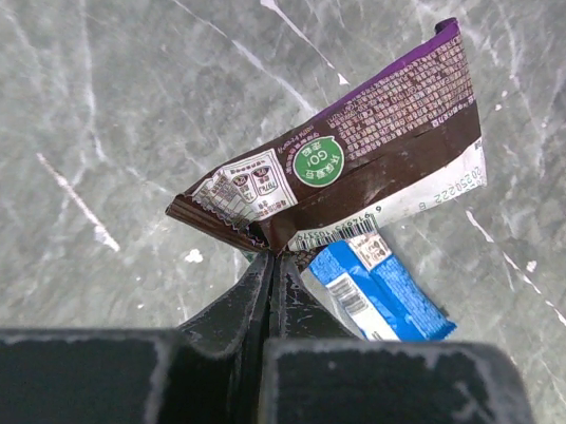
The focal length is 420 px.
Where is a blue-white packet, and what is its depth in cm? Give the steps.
Pixel: (359, 269)
Endpoints: (353, 320), (408, 274)
Span in the image = √((408 - 353)² + (320 - 274)²) = 72 px
Real span ≈ 5.3 cm
Depth = focal length · real span / span in the image = 420 · 5.3 / 72 = 30.9 cm
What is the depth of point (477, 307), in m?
0.314
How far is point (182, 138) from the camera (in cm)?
32.9
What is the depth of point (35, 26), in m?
0.336
